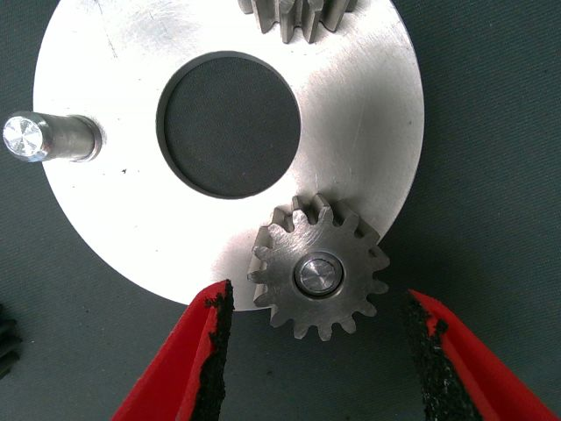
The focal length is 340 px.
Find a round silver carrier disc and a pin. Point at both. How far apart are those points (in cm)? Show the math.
Round silver carrier disc: pixel (368, 115), depth ~ 11.6 cm
Pin: pixel (317, 274), depth ~ 9.7 cm
Difference in the image plane ~ 5.4 cm
Depth difference = 11.6 - 9.7 = 1.9 cm
Total distance = sqrt(difference in the image plane**2 + depth difference**2) = sqrt(5.4**2 + 1.9**2) = 5.7 cm
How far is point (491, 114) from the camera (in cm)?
12.3
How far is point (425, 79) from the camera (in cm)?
12.0
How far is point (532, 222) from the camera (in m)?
0.132
